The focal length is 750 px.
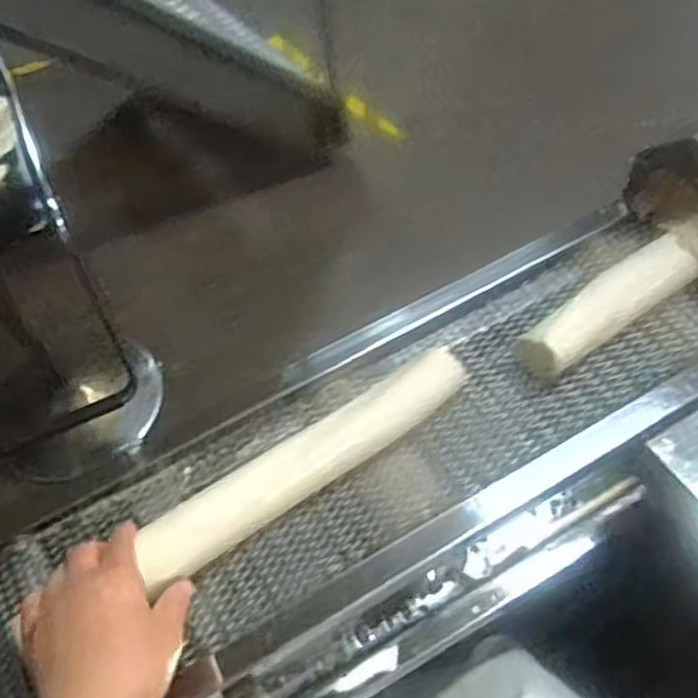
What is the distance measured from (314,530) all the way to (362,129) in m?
1.42

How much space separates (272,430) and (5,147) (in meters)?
0.71

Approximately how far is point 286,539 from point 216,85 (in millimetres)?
1377

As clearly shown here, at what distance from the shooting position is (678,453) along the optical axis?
0.58 meters

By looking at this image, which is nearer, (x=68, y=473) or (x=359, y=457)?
(x=359, y=457)

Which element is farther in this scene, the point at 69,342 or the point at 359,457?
the point at 69,342

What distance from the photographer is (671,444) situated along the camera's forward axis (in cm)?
58.1

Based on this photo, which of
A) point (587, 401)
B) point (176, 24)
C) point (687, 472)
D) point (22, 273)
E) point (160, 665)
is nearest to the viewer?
point (160, 665)

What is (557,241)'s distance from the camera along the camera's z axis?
74.9cm

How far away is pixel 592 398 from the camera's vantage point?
24.71 inches

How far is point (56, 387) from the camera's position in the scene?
146.3 cm

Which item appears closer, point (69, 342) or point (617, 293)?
point (617, 293)

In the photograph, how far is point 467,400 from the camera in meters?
0.64

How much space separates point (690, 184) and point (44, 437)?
123.4 centimetres

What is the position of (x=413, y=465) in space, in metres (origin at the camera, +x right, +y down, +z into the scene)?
(0.052, 0.094, 0.607)

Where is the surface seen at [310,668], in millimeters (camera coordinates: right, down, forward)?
(-34, 276, 647)

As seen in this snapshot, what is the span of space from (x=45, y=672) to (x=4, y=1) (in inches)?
55.79

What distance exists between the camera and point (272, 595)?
21.56 inches

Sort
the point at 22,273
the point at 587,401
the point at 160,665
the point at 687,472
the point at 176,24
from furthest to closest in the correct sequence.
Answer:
the point at 176,24 → the point at 22,273 → the point at 587,401 → the point at 687,472 → the point at 160,665

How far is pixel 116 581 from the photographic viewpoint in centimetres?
46.5

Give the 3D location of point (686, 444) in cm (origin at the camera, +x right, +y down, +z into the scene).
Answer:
(25.6, 7.3, 58.0)

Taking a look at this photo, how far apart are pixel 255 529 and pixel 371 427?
124mm

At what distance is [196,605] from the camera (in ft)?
1.82
